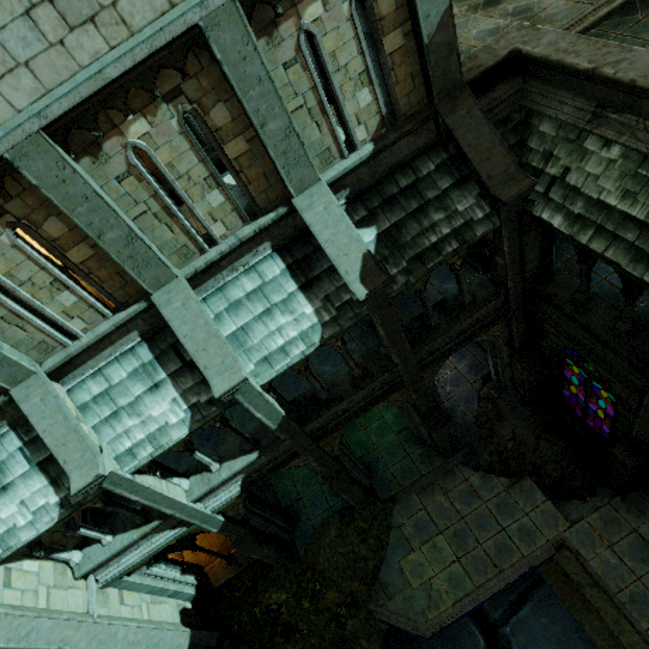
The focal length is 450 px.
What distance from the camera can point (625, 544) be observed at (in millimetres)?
13495

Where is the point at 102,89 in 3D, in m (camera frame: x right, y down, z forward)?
(-3.04, -3.21, 5.57)

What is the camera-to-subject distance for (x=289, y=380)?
515 inches

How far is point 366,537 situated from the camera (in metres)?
15.3

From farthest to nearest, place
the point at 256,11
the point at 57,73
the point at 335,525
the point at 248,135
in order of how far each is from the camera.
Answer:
the point at 335,525 → the point at 248,135 → the point at 256,11 → the point at 57,73

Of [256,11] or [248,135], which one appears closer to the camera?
[256,11]

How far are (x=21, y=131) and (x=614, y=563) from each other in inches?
648

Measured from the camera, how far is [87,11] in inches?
194

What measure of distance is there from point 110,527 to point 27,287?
7083 millimetres

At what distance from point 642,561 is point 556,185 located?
1044cm

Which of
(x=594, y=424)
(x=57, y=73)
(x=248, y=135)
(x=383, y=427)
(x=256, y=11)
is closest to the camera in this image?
(x=57, y=73)

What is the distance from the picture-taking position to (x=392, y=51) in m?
7.38

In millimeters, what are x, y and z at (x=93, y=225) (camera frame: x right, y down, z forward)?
(-3694, -1572, 6733)

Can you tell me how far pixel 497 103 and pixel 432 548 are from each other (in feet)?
41.1

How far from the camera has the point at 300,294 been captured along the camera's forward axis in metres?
9.07

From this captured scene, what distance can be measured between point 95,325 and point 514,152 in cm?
898

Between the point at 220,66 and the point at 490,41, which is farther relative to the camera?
the point at 490,41

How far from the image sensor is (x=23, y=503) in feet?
29.8

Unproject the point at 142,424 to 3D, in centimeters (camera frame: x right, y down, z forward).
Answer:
(-372, 200, 911)

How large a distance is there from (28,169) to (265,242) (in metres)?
4.26

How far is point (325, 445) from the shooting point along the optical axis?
12726 millimetres

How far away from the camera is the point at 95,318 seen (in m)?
8.20

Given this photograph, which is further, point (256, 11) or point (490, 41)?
point (490, 41)
